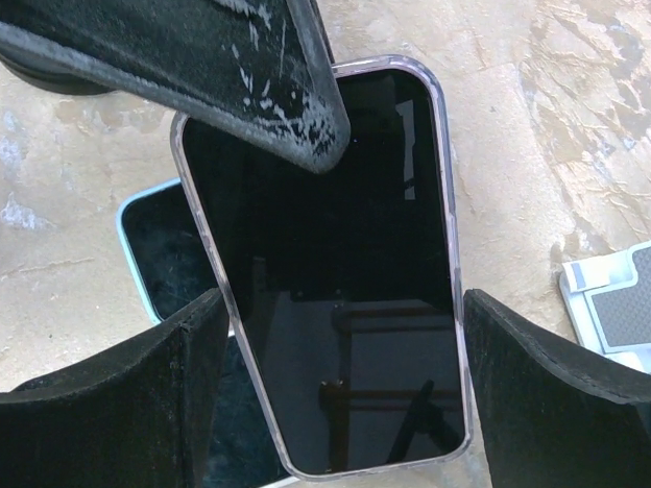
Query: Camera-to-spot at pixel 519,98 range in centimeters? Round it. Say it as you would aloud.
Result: Twenty-seven centimetres
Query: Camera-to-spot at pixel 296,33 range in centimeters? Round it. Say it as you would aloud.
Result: Nine centimetres
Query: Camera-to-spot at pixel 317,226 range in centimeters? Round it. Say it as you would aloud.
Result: Fourteen centimetres
